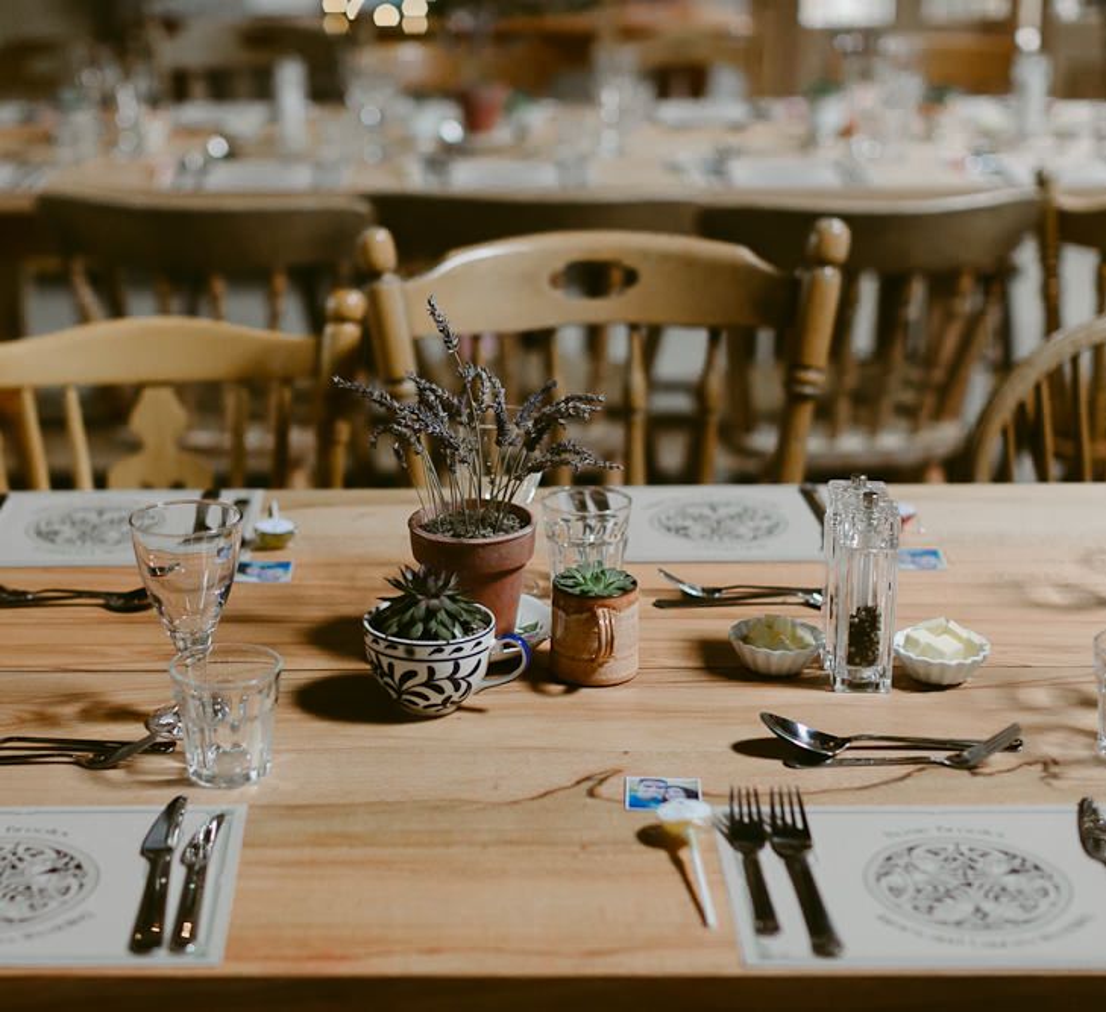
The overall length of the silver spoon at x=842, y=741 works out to 0.19 m.
